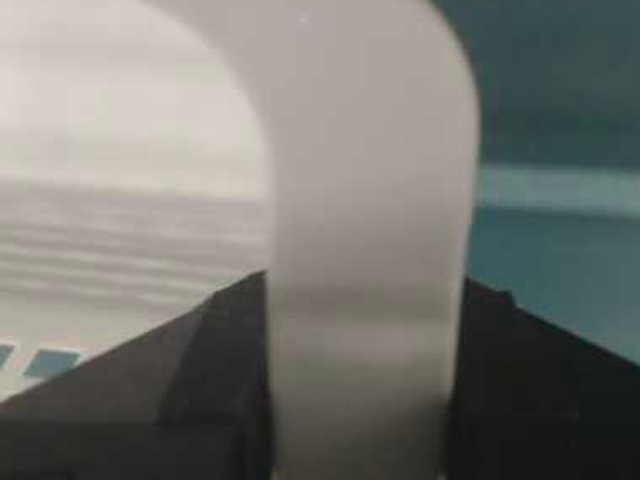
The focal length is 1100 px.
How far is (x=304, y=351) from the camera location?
110 millimetres

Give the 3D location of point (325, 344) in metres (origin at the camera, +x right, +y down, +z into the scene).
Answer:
(0.001, 0.010, 0.110)

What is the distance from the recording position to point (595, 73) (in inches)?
10.59

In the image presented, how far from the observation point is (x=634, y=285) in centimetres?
30.1

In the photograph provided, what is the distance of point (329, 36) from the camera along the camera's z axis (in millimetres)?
93

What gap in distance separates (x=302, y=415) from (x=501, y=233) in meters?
0.19

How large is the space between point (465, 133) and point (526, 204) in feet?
0.66

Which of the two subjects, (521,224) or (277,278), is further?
(521,224)

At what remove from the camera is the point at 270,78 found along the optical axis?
0.10 metres

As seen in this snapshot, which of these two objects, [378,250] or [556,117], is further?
[556,117]

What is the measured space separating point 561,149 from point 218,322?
0.18 metres

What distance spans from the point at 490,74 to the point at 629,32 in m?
0.03

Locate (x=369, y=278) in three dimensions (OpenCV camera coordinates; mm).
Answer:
(5, 4, 105)

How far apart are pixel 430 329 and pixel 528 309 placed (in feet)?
0.68

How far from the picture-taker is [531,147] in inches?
11.13

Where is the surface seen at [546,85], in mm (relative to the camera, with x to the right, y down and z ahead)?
(56, -39, 273)

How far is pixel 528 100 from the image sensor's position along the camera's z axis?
0.904 feet

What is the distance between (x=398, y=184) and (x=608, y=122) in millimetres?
189

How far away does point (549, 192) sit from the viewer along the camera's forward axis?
289mm

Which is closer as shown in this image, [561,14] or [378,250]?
[378,250]

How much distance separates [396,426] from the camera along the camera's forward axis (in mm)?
114
